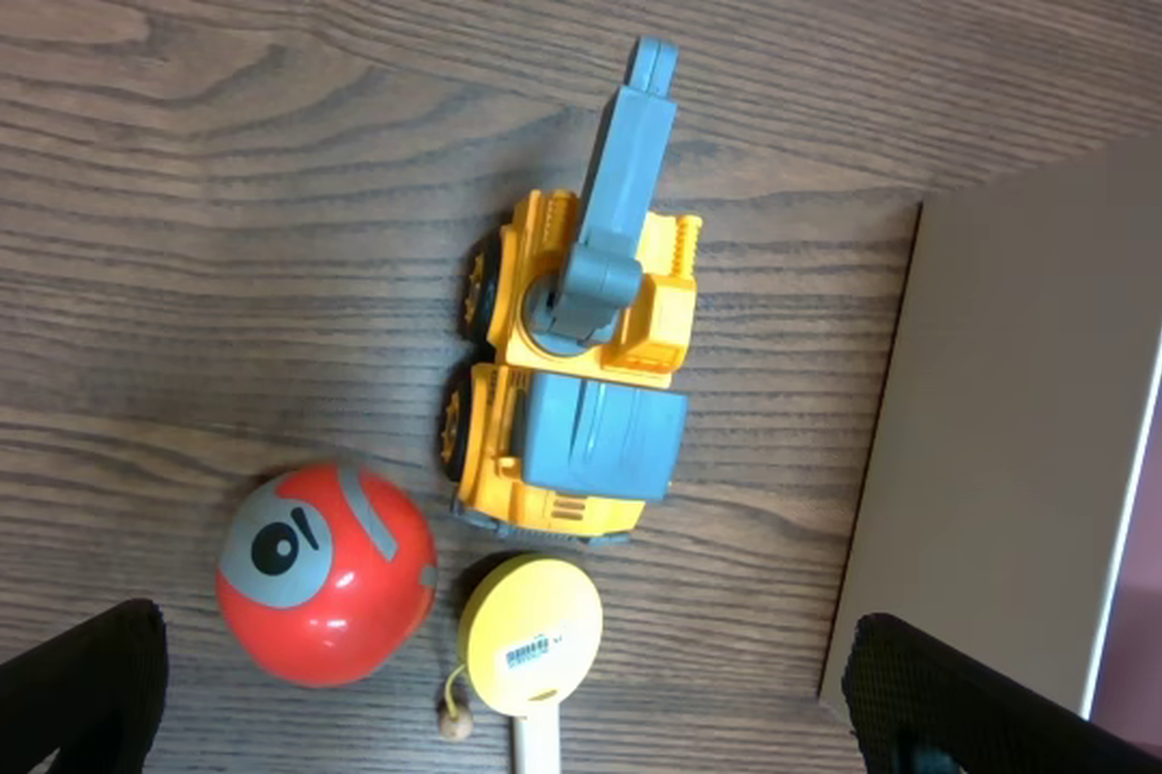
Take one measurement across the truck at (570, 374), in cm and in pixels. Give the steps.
Actual size ≈ 11.4 cm
Edges: (543, 537), (618, 89)
Size in the image = √((618 − 543)² + (537 − 89)²) = 454 px
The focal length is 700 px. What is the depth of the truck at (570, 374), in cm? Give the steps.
Distance = focal length × actual size ÷ size in the image = 700 × 11.4 ÷ 454 = 17.6 cm
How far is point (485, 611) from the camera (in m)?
0.209
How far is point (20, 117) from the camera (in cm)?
20.3
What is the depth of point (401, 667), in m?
0.228
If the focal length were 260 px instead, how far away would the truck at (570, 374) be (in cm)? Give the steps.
Distance = focal length × actual size ÷ size in the image = 260 × 11.4 ÷ 454 = 6.5 cm
